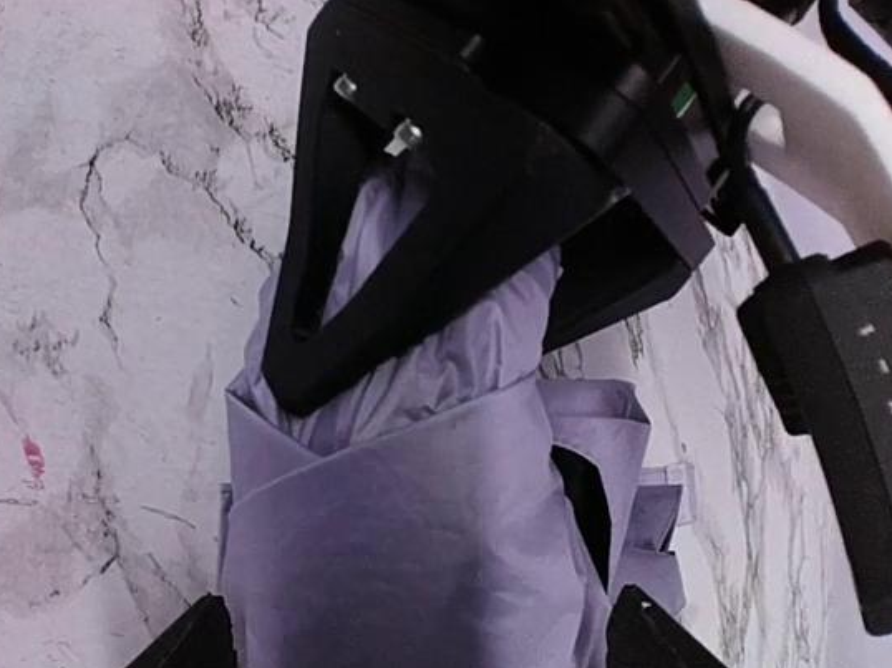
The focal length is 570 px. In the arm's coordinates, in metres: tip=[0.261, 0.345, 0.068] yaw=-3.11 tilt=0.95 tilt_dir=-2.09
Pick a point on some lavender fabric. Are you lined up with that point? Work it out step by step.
Lavender fabric: at (408, 582)
Going straight down, the gripper lands at: (421, 629)
Offset right in the picture: about -0.003 m
Offset up in the picture: about 0.009 m
Picture right, in the arm's axes = (cos(yaw), sin(yaw)) = (cos(-3.11), sin(-3.11)) = (-1.000, -0.032)
Picture up, in the arm's axes = (-sin(yaw), cos(yaw)) = (0.032, -1.000)
Move = offset right * picture right + offset up * picture up = -0.003 * (-1.000, -0.032) + 0.009 * (0.032, -1.000) = (0.003, -0.009) m
New position = tip + move = (0.261, 0.345) + (0.003, -0.009) = (0.264, 0.336) m
Length of the move = sqrt(0.003^2 + (-0.009)^2) = 0.009 m
Lined up (within 0.02 m)? 0.009 < 0.02, so yes
